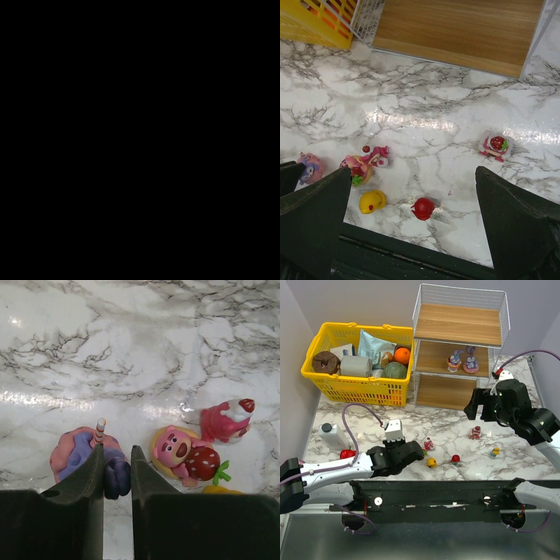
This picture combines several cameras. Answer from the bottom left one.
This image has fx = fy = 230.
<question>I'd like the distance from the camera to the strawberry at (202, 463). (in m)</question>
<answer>0.197 m</answer>
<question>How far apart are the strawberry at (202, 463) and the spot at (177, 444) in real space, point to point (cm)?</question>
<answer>2.8 cm</answer>
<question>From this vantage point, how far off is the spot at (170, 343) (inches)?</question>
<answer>10.0 in</answer>
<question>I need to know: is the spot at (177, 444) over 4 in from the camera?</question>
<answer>Yes</answer>
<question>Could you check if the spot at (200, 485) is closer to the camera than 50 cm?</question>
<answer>Yes</answer>
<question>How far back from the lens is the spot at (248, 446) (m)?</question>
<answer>0.265 m</answer>
